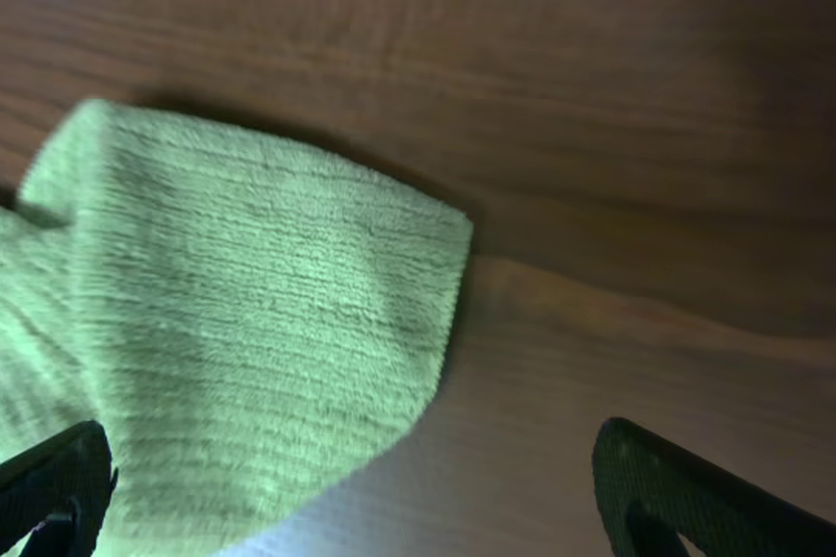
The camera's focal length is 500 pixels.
### Measure the sideways offset of the cloth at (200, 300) from the jaws. [meters] Round it. Answer in JSON. Use signs: + is right.
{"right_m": -0.06}

### Along the direction of approach, how far does the cloth lie ahead of the tips (meters)? Round it. Answer in JSON.
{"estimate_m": 0.10}

